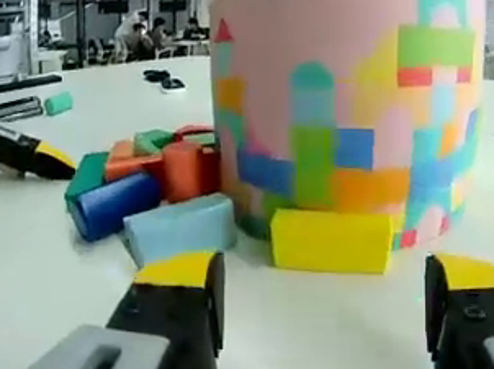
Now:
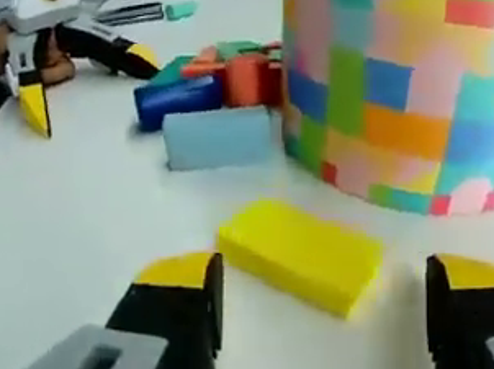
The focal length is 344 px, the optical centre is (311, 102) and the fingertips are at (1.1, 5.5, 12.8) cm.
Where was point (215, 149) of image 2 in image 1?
[180, 244]
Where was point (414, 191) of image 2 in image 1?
[386, 233]
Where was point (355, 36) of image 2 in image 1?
[319, 112]
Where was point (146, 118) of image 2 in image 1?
[93, 225]
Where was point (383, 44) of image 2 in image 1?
[346, 115]
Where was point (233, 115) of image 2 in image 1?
[192, 206]
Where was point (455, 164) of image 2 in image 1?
[416, 201]
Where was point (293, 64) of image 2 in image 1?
[244, 146]
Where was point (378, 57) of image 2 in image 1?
[343, 127]
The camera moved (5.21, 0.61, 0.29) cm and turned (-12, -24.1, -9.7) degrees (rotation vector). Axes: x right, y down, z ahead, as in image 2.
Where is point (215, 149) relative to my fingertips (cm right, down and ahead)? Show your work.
In image 1: (180, 244)
Lens distortion: too large to triangulate
Estimated depth ≈ 18.1 cm
Right of the camera ≈ -5.2 cm
Down from the camera ≈ 2.6 cm
From the fingertips = (right, down, depth) − fingertips = (-5.2, 2.6, 18.1) − (1.1, 5.5, 12.8) = (-6.3, -2.9, 5.3) cm
Would closing now pinch that exact spot? no
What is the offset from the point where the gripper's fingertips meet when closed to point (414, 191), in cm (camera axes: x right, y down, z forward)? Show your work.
In image 1: (386, 233)
Lens distortion: significant, but it mostly cancels in the depth
With the camera's turn undone = (386, 233) rotated by (12, 24.1, 9.7) degrees = (530, 196)
Parallax in x = 530 − 414 = 116 px
Pixels from centre = 530 − 311 = 219 px
Depth = (focal length × move right − pixels from centre × move ahead) / parallax = (344 × 5.21 − 219 × 0.29) / 116 = (1792.24 − 63.51) / 116 = 1728.73 / 116 = 14.9 cm
Right of the camera ≈ 4.7 cm
Down from the camera ≈ 4.1 cm
From the fingertips = (right, down, depth) − fingertips = (4.7, 4.1, 14.9) − (1.1, 5.5, 12.8) = (3.6, -1.4, 2.1) cm
Would closing now pinch that exact spot? no
